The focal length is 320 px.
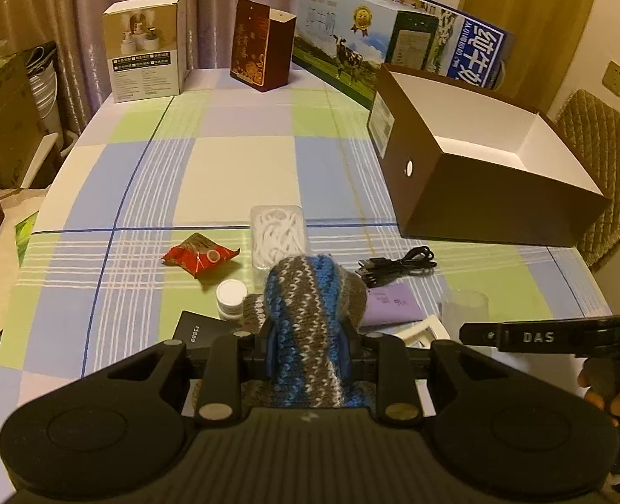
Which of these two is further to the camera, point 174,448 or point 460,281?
point 460,281

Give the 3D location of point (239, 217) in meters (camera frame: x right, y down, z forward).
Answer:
(-0.078, -0.037, 0.343)

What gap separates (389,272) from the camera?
1.025ft

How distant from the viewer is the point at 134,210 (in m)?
0.328

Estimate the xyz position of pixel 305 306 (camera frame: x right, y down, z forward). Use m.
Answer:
(-0.002, 0.023, 0.131)

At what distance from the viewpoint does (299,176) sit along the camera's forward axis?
398 millimetres

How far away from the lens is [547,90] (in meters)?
0.712

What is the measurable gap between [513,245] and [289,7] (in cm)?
133.0

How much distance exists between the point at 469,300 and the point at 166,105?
548 mm

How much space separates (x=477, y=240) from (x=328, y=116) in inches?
12.30

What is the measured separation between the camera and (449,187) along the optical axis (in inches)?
11.56

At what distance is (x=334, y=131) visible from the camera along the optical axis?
1.556ft

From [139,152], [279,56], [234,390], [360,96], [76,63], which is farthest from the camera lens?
[76,63]

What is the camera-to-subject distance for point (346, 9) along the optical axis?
0.450m

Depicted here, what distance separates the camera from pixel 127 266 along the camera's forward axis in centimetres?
28.4

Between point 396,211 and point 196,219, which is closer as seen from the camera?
point 196,219

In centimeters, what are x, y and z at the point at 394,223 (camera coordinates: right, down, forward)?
(10.1, -3.4, 37.1)

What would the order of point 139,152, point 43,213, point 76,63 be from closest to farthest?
point 43,213 < point 139,152 < point 76,63

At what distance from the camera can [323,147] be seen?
44.4 cm

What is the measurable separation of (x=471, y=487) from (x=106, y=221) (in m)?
0.387

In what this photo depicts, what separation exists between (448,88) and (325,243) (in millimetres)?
345

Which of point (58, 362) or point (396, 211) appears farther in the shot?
point (396, 211)

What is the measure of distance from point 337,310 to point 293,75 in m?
0.612
